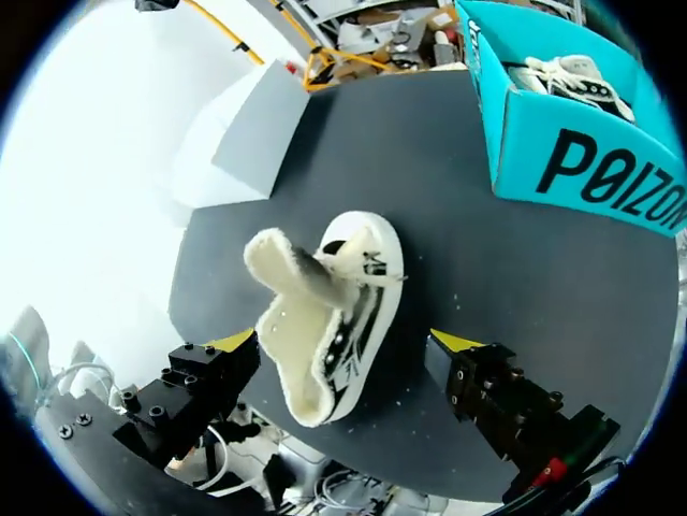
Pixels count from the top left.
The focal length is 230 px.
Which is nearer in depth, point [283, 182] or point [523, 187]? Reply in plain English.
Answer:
The closer one is point [523, 187].
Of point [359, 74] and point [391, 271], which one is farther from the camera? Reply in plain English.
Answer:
Point [359, 74], it's more distant.
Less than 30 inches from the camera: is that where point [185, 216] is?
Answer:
No.
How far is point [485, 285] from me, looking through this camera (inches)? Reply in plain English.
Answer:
About 8.1 inches.
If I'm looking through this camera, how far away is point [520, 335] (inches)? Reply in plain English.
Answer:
I'd say 6.8 inches.
